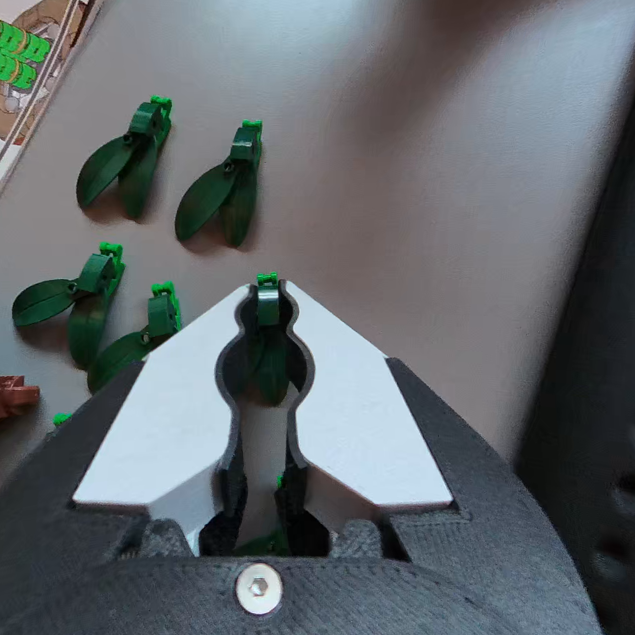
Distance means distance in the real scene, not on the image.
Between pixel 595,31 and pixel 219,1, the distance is 167 millimeters.
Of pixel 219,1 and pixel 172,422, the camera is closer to pixel 172,422.
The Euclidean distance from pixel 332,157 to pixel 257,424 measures 118 millimeters.
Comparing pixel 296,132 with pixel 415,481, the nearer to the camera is pixel 415,481.
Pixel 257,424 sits 154 millimeters from the camera.
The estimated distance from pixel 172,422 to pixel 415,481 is 47 millimeters.
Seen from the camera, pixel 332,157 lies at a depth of 171 millimeters.
